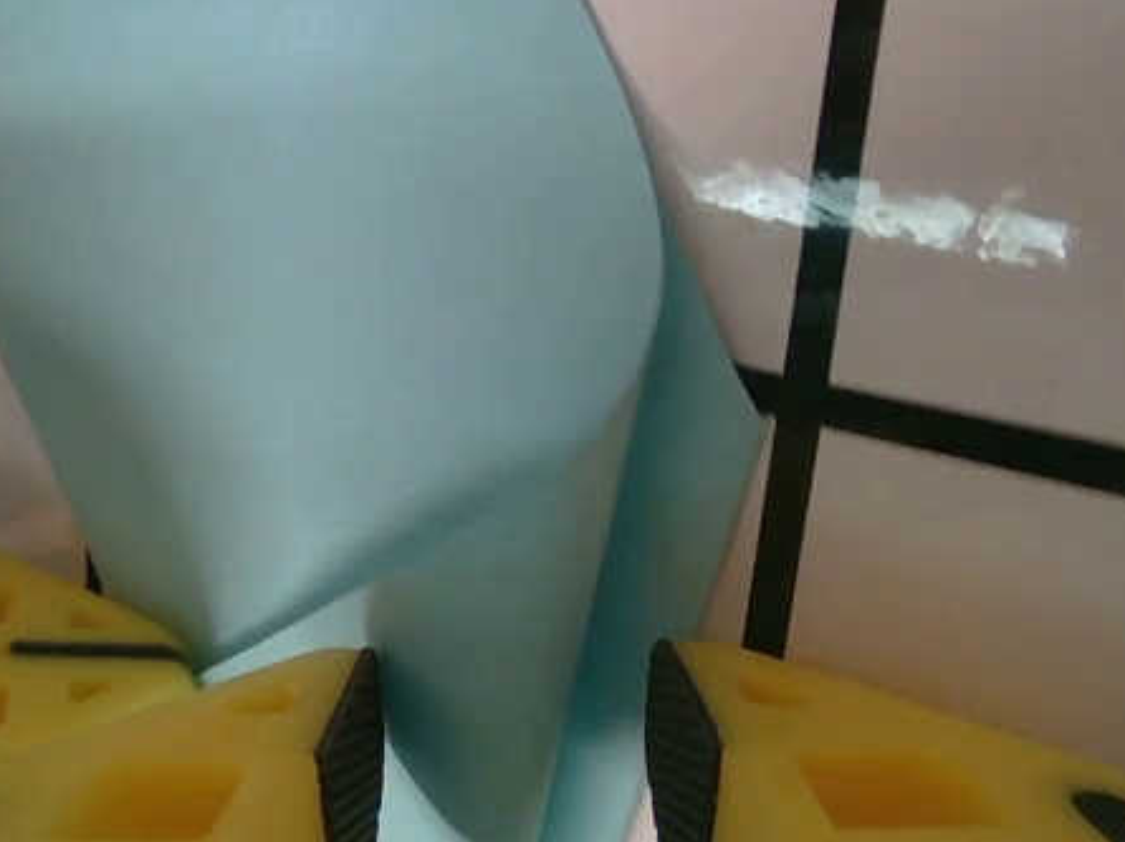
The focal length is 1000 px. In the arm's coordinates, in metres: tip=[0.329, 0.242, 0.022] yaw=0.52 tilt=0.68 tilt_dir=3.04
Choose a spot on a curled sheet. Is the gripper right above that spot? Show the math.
Curled sheet: pixel (269, 218)
Where the gripper would land: (573, 658)
Gap right in the picture ≈ -0.040 m
Gap up in the picture ≈ 0.046 m
Picture right, in the arm's axes = (cos(yaw), sin(yaw)) = (cos(0.52), sin(0.52)) = (0.868, 0.497)
Picture up, in the arm's axes = (-sin(yaw), cos(yaw)) = (-0.497, 0.868)
Move = gap right × picture right + gap up × picture up = -0.040 × (0.868, 0.497) + 0.046 × (-0.497, 0.868) = (-0.058, 0.020) m
Goal = tip + move = (0.329, 0.242) + (-0.058, 0.020) = (0.271, 0.262) m
Distance to move = √((-0.058)² + 0.020²) = 0.061 m
Lined up (within 0.02 m)? 0.061 ≥ 0.02, so no
